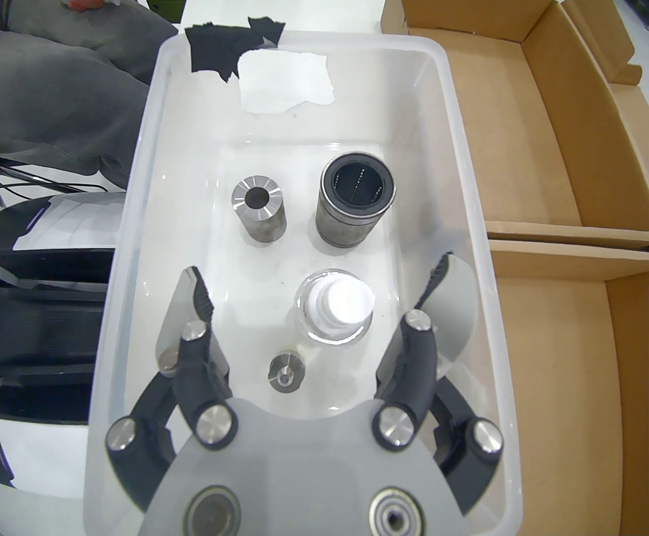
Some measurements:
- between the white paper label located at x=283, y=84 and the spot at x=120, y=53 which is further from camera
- the spot at x=120, y=53
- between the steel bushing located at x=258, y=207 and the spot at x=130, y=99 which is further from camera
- the spot at x=130, y=99
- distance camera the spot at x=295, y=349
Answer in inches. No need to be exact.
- 8 inches
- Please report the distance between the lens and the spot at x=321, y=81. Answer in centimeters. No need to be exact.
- 19 centimeters
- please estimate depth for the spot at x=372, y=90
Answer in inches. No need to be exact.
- 8 inches
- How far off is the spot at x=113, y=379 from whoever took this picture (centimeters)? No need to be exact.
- 11 centimeters
